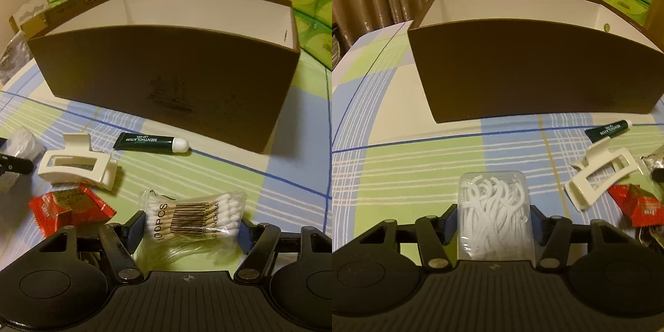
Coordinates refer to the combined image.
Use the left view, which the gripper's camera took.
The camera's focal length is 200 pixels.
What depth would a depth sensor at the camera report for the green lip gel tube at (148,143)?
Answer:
In camera coordinates, the green lip gel tube at (148,143) has a depth of 8.0 inches.
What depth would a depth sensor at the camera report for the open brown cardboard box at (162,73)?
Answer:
In camera coordinates, the open brown cardboard box at (162,73) has a depth of 6.4 inches.
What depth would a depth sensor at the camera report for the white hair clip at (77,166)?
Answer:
In camera coordinates, the white hair clip at (77,166) has a depth of 7.1 inches.
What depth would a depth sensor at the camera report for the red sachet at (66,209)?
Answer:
In camera coordinates, the red sachet at (66,209) has a depth of 5.4 inches.
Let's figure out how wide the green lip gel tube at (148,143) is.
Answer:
To grasp the green lip gel tube at (148,143), the gripper must open about 0.7 inches.
